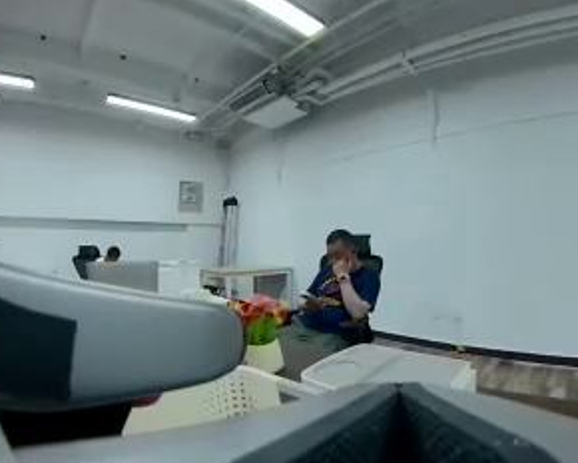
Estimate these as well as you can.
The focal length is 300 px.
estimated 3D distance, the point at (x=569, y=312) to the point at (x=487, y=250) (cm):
87.3
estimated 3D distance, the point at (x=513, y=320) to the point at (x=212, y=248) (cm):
514.9
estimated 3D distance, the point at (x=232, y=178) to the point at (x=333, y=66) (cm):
317.0
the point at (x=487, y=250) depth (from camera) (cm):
216.1
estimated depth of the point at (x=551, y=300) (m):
1.699
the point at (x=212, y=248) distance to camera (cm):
591.1
